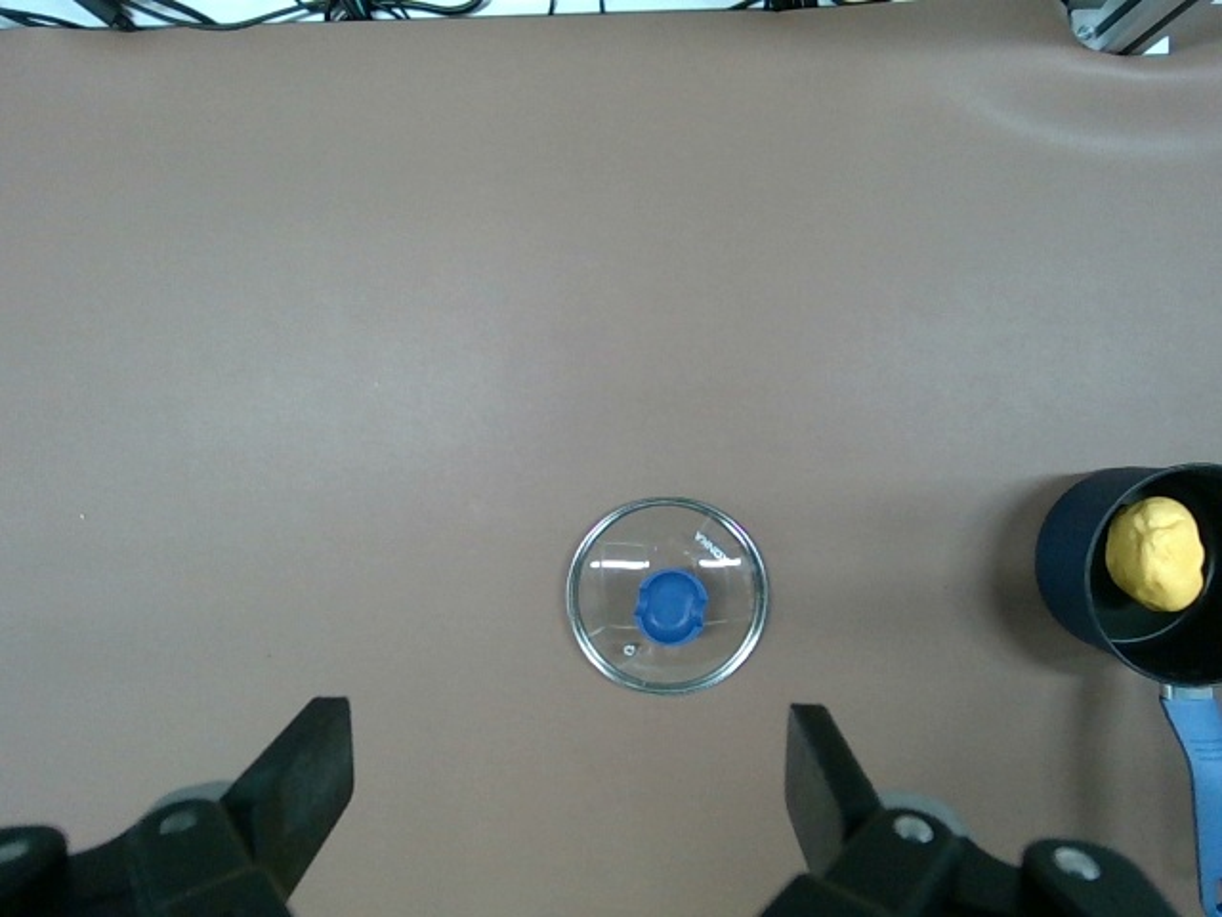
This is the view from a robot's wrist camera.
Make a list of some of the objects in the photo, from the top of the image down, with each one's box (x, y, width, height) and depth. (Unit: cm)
yellow potato: [1106, 497, 99, 114], 58.5 cm
glass pot lid: [567, 497, 202, 196], 59.5 cm

